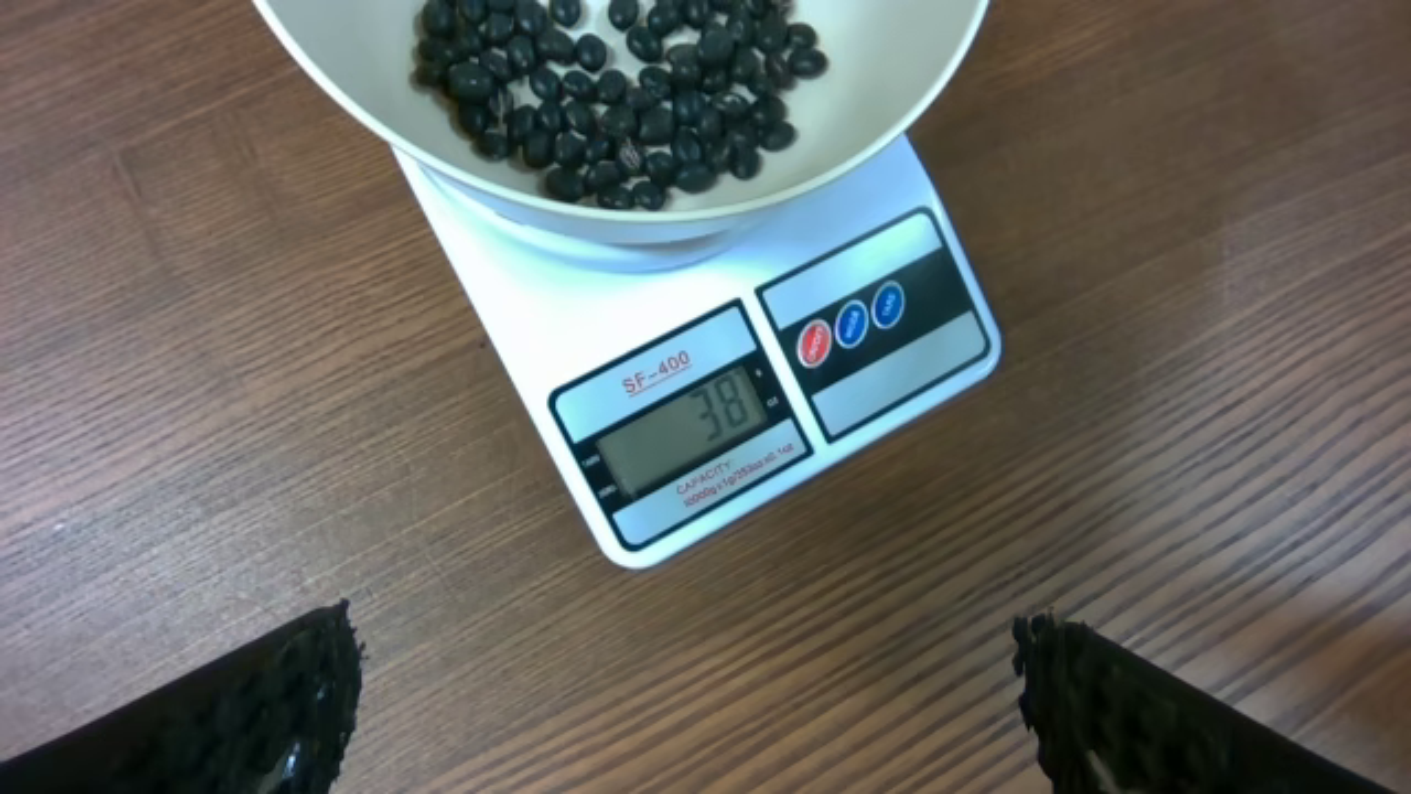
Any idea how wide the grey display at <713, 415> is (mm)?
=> That'd be about 20 mm.
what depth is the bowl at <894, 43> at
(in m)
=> Looks like 0.19 m.
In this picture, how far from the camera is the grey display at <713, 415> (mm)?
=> It's 225 mm away.
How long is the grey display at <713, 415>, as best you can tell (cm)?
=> close to 5 cm
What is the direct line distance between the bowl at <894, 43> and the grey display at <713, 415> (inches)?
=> Roughly 5 in in a straight line.
